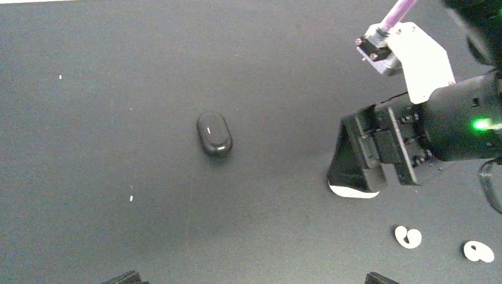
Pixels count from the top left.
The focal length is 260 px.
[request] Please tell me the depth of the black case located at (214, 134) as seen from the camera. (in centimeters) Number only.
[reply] 32.9
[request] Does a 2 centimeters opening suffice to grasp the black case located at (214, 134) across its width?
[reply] no
